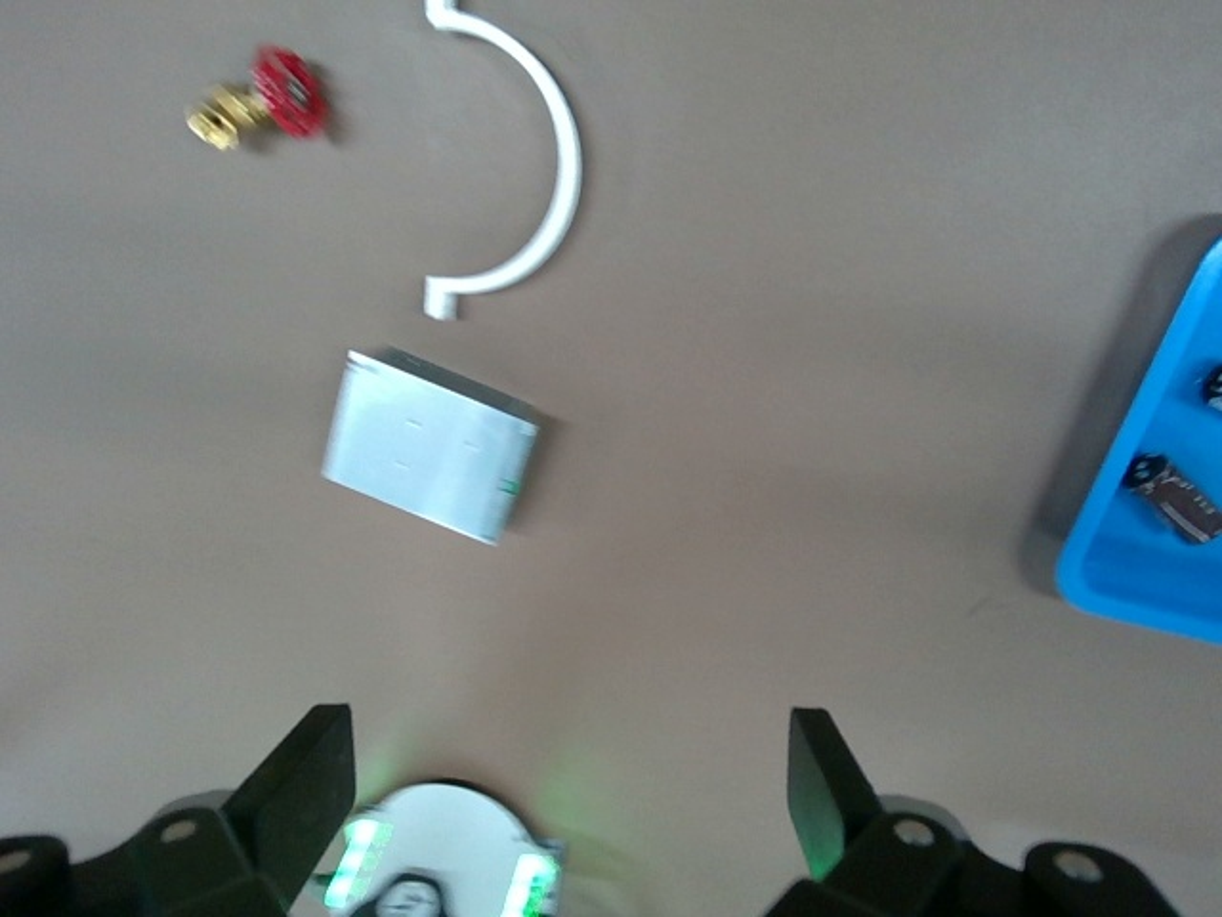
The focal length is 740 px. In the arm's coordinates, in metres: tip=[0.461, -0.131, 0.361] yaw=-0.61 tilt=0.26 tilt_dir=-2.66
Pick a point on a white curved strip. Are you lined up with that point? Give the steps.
White curved strip: at (443, 291)
Spot straight below the gripper: (664, 391)
Error right in the picture ~ -0.142 m
Error up in the picture ~ 0.073 m
Picture right, in the arm's axes = (cos(yaw), sin(yaw)) = (cos(-0.61), sin(-0.61)) = (0.820, -0.573)
Picture up, in the arm's axes = (-sin(yaw), cos(yaw)) = (0.573, 0.820)
Move = error right * picture right + error up * picture up = -0.142 * (0.820, -0.573) + 0.073 * (0.573, 0.820) = (-0.075, 0.141) m
Goal = tip + move = (0.461, -0.131) + (-0.075, 0.141) = (0.386, 0.010) m
Length of the move = sqrt((-0.075)**2 + 0.141**2) = 0.160 m
Lined up (within 0.02 m)? 0.160 >= 0.02, so no
